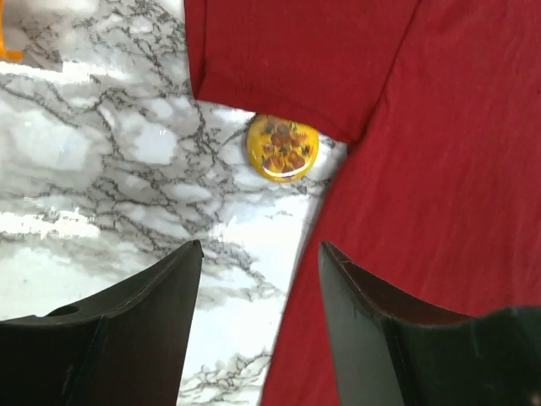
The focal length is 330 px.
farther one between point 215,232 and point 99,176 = point 215,232
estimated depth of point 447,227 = 26.0 cm
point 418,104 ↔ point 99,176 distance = 19.6 cm
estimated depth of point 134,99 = 15.9 cm
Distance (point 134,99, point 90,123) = 2.4 cm
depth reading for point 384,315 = 6.8 cm
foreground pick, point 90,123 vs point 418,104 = point 90,123
